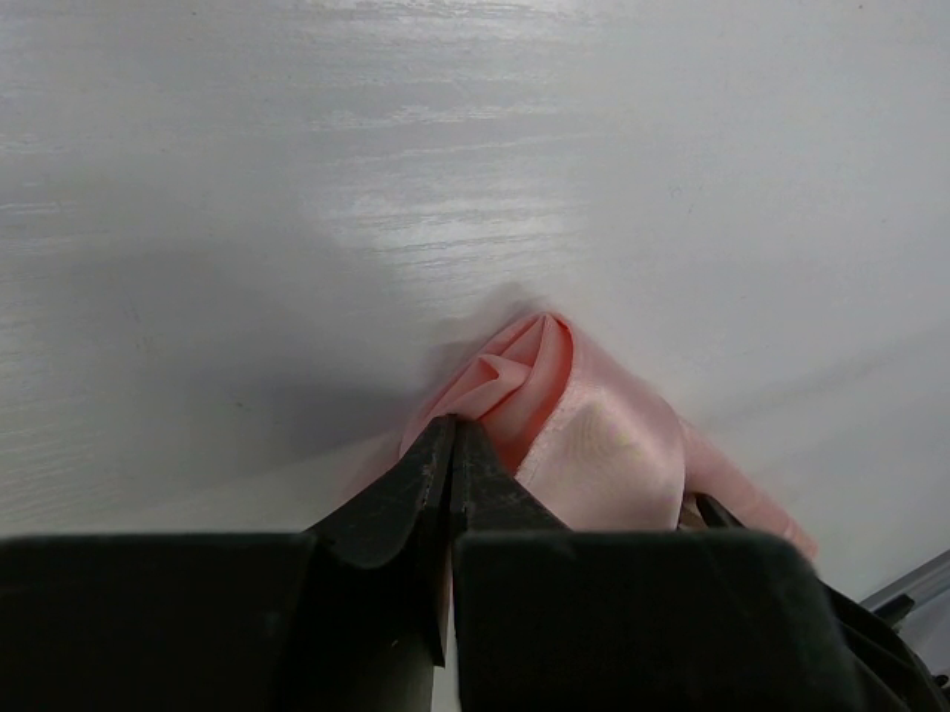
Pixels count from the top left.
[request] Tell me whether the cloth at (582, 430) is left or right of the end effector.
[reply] right
